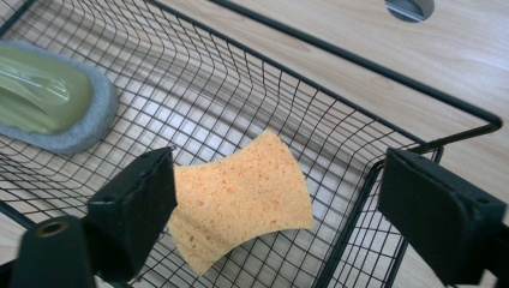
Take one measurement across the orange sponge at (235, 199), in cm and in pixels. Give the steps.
Actual span ≈ 10.0 cm
Endpoints: (168, 228), (301, 173)
Span in the image = √((301 - 168)² + (228 - 173)²) = 144 px
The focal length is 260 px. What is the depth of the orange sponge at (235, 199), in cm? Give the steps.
Depth = focal length × actual span / span in the image = 260 × 10.0 / 144 = 18.1 cm
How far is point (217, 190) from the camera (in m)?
0.185
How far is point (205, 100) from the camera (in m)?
0.236
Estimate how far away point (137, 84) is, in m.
0.241
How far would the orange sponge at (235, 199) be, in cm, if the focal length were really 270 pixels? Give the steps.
Depth = focal length × actual span / span in the image = 270 × 10.0 / 144 = 18.8 cm
